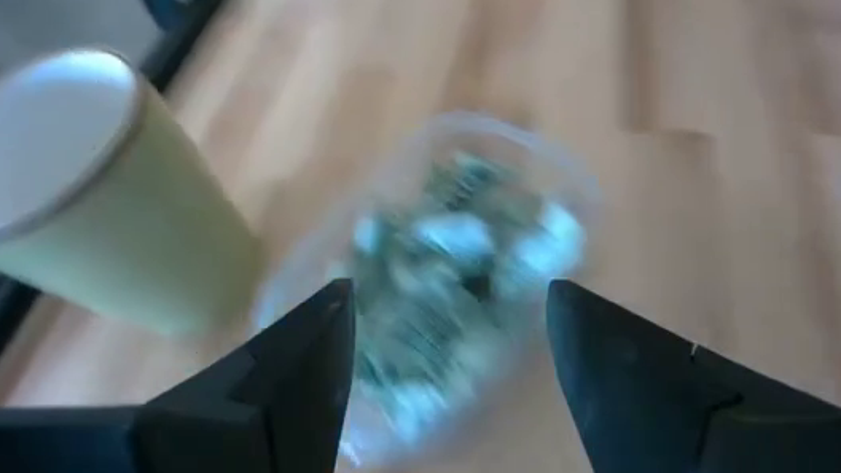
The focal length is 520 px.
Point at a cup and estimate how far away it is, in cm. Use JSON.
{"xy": [62, 185], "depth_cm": 17.0}
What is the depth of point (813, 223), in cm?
22.3
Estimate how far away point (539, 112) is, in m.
0.29
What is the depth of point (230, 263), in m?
0.26
